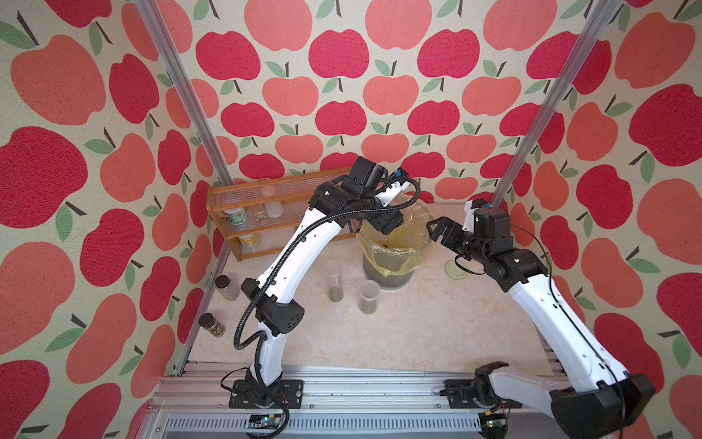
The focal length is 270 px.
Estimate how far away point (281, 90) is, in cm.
89.6
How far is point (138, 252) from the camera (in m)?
0.680
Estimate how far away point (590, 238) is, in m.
0.758
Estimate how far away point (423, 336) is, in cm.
85.8
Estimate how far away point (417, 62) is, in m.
0.847
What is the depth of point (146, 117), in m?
0.710
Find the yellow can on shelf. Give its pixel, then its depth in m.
(249, 243), 1.044 m
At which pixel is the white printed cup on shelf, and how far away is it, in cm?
(236, 216), 93.0 cm
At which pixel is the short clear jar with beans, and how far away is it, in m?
(369, 297), 0.827 m
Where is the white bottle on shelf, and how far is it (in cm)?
(274, 207), 96.7 cm
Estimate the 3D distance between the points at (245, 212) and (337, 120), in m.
0.470
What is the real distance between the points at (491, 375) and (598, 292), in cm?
40.1
